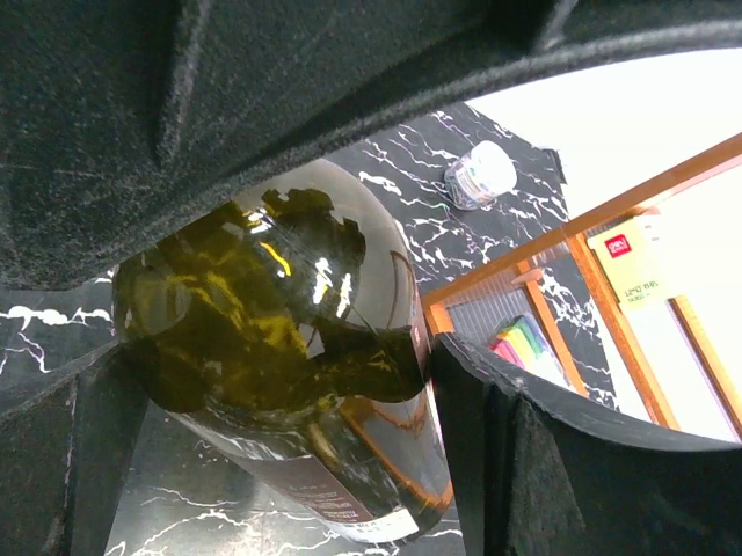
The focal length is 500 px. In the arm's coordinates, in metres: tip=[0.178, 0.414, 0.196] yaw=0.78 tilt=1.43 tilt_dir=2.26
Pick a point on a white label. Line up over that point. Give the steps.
White label: pixel (395, 526)
Going straight down, the gripper lands at: (293, 342)
Error right in the picture ~ 0.059 m
Error up in the picture ~ -0.046 m
Picture right, in the arm's axes = (cos(yaw), sin(yaw)) = (cos(0.78), sin(0.78)) = (0.711, 0.703)
Picture up, in the arm's axes = (-sin(yaw), cos(yaw)) = (-0.703, 0.711)
Move = error right * picture right + error up * picture up = 0.059 * (0.711, 0.703) + (-0.046) * (-0.703, 0.711) = (0.074, 0.009) m
Target = tip + move = (0.178, 0.414) + (0.074, 0.009) = (0.252, 0.423) m
Distance to move = sqrt(0.074**2 + 0.009**2) = 0.075 m
Lined up before moving (within 0.02 m)? 0.075 >= 0.02, so no
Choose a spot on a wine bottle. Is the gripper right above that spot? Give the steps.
Wine bottle: pixel (269, 319)
Going straight down, the gripper lands at: (293, 342)
Error right in the picture ~ -0.027 m
Error up in the picture ~ -0.015 m (as if seen from straight overhead; perspective puts the point's pixel above the landing spot)
Picture right, in the arm's axes = (cos(yaw), sin(yaw)) = (cos(0.78), sin(0.78)) = (0.711, 0.703)
Picture up, in the arm's axes = (-sin(yaw), cos(yaw)) = (-0.703, 0.711)
Move = error right * picture right + error up * picture up = -0.027 * (0.711, 0.703) + (-0.015) * (-0.703, 0.711) = (-0.009, -0.030) m
Target = tip + move = (0.178, 0.414) + (-0.009, -0.030) = (0.169, 0.384) m
Distance to move = sqrt((-0.009)**2 + (-0.030)**2) = 0.031 m
Lined up (within 0.02 m)? 0.031 >= 0.02, so no
